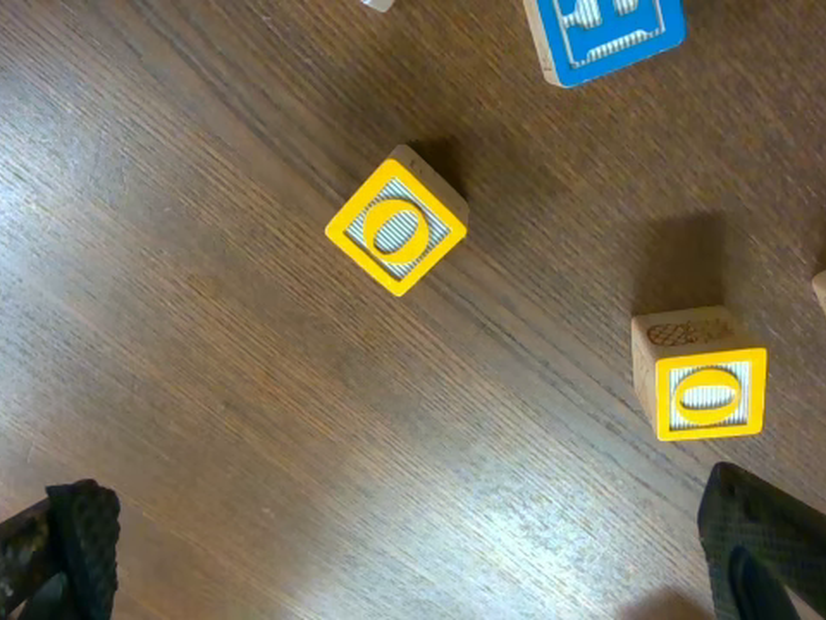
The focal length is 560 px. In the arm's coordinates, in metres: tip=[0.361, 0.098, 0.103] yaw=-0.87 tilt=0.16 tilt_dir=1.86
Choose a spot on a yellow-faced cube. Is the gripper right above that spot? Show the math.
Yellow-faced cube: pixel (396, 226)
Going straight down, the gripper lands at: (434, 286)
Error right in the image ≈ -0.010 m
Error up in the image ≈ 0.029 m
Image right, in the arm's axes = (cos(yaw), sin(yaw)) = (cos(-0.87), sin(-0.87)) = (0.645, -0.764)
Image up, in the arm's axes = (-sin(yaw), cos(yaw)) = (0.764, 0.645)
Move = error right × image right + error up × image up = -0.010 × (0.645, -0.764) + 0.029 × (0.764, 0.645) = (0.016, 0.026) m
New position = tip + move = (0.361, 0.098) + (0.016, 0.026) = (0.377, 0.124) m
Length of the move = √(0.016² + 0.026²) = 0.031 m
Lined up (within 0.02 m)? 0.031 ≥ 0.02, so no
